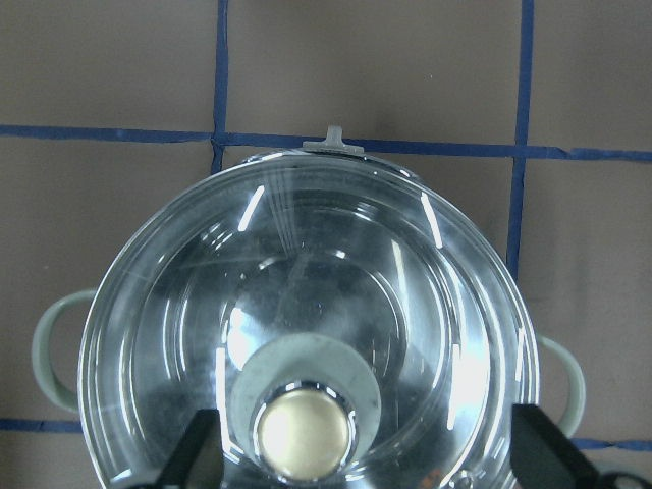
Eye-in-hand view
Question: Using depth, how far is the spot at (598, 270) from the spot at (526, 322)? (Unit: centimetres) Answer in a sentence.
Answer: The real-world distance between the spot at (598, 270) and the spot at (526, 322) is approximately 18 cm.

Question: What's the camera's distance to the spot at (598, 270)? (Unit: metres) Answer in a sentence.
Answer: The depth of the spot at (598, 270) is 0.38 m.

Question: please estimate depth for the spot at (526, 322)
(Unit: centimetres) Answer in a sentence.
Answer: From the lens, the spot at (526, 322) is about 25 cm away.

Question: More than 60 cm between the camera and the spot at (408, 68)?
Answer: no

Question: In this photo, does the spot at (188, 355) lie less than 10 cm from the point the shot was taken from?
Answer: no

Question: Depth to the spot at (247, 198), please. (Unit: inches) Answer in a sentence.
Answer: Seen from the camera, the spot at (247, 198) lies at a depth of 10 in.

